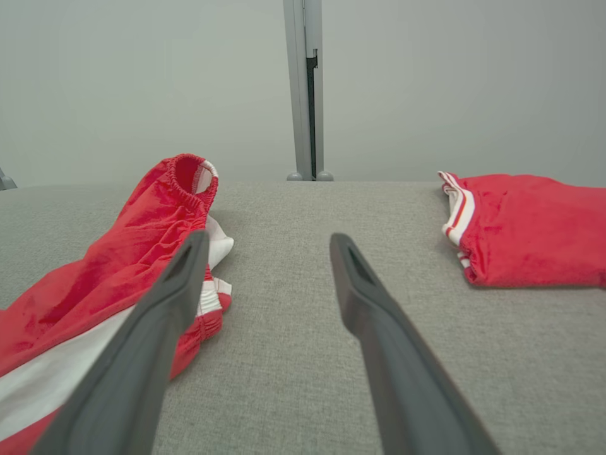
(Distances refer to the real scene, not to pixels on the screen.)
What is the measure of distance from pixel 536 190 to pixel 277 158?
510 mm

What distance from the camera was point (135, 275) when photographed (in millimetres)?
210

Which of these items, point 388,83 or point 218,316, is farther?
point 388,83

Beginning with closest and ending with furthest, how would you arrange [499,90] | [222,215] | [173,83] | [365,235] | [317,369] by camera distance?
[317,369] < [365,235] < [222,215] < [499,90] < [173,83]

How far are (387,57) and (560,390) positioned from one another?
569mm

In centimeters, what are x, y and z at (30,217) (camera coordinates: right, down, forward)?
(-38.8, -1.5, 39.5)

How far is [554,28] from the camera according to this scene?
523 mm

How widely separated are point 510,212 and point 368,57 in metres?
0.43

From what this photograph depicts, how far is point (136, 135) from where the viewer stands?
740mm

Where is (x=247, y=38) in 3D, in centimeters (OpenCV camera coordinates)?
(-10.8, -37.1, 58.5)

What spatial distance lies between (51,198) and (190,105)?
35.4 cm

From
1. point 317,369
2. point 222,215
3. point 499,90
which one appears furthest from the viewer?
point 499,90

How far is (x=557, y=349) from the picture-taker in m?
0.21

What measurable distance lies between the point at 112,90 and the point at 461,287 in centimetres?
80.7

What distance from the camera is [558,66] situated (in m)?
0.55

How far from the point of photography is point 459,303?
0.787 feet

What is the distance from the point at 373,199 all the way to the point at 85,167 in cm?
84.7

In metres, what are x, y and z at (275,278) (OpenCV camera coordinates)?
(-0.024, 0.043, 0.265)

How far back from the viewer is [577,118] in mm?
593

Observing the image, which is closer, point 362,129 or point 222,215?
point 222,215

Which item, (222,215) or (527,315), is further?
(222,215)

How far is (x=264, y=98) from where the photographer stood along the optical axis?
647 mm

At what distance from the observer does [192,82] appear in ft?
2.12
